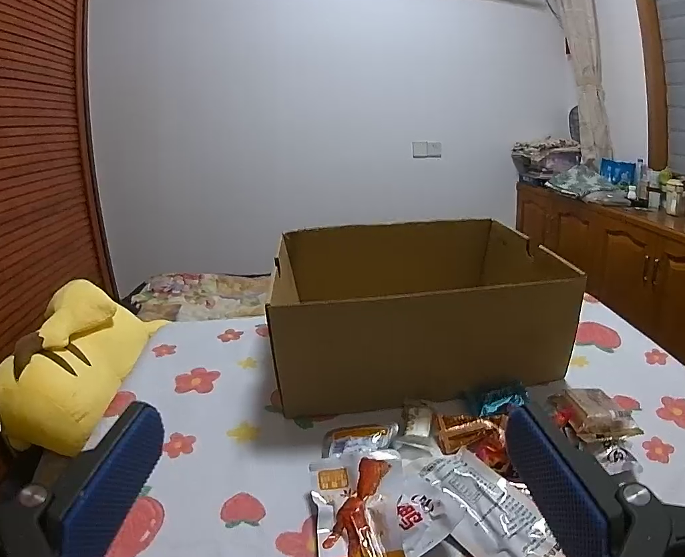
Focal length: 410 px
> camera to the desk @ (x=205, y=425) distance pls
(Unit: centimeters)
36.7 centimeters
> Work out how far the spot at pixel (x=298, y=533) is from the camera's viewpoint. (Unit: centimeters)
25.2 centimeters
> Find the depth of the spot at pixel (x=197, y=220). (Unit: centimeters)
218.0 centimeters
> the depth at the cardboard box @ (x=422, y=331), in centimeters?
34.8 centimeters
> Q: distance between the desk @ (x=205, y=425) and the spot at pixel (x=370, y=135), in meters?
2.020 meters
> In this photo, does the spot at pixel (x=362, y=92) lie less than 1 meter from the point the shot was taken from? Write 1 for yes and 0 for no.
0
